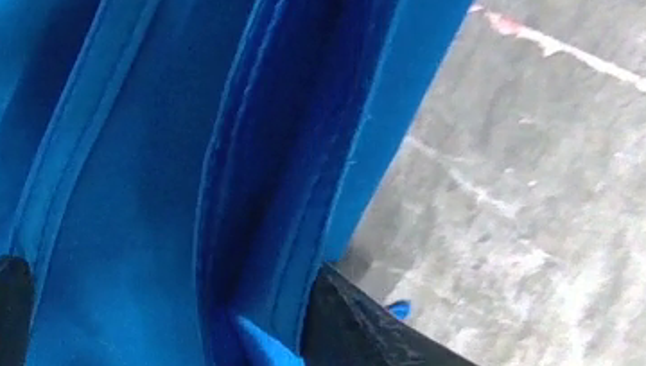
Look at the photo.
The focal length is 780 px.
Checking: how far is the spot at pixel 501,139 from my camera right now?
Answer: Approx. 0.199 m.
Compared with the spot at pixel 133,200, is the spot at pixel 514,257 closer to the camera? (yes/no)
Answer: No.
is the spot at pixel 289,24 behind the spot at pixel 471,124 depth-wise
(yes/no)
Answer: No.
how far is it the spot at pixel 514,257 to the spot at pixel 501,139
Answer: Approx. 0.039 m.
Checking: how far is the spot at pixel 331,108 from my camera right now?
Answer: Approx. 0.153 m.
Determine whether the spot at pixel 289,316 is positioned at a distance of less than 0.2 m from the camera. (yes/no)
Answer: Yes.
